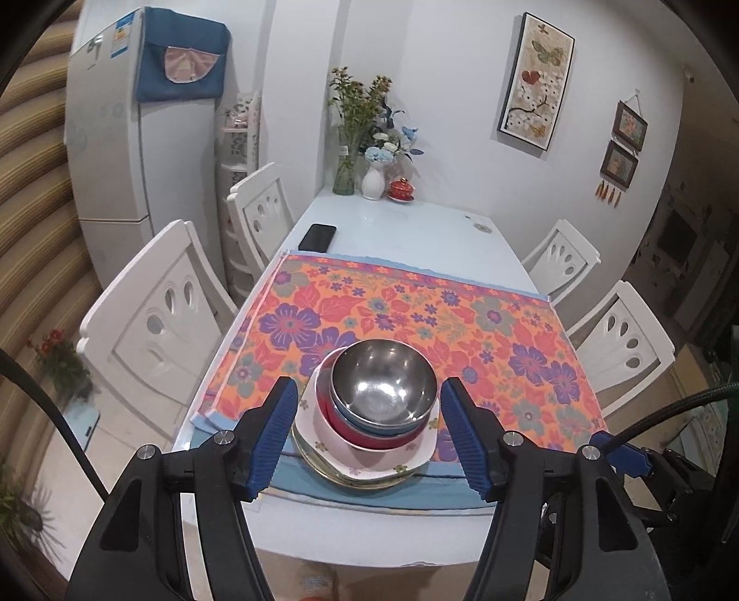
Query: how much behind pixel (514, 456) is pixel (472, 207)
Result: 1133 millimetres
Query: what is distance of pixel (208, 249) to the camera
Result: 1296 millimetres
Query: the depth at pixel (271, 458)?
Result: 85 millimetres
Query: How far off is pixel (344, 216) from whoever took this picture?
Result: 945 millimetres
